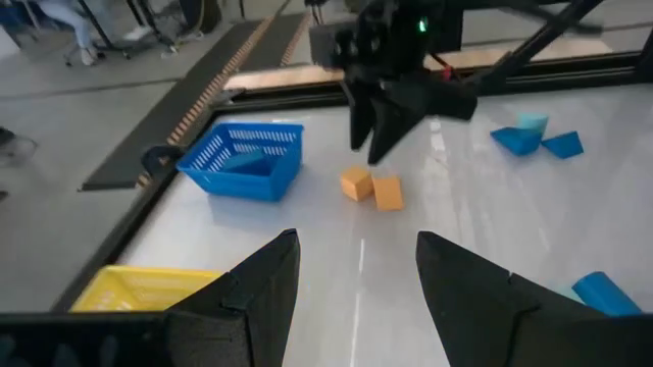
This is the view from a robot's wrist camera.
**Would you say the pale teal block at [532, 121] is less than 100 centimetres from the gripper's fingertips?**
yes

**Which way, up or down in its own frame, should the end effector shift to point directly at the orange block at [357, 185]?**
down

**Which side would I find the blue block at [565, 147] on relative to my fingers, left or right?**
right

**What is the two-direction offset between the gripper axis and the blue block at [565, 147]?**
right 28.2 centimetres / down 3.8 centimetres

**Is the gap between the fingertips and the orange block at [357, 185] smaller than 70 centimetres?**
yes

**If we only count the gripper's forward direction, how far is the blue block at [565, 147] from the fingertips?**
30.4 centimetres

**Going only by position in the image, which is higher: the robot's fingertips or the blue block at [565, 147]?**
the blue block at [565, 147]

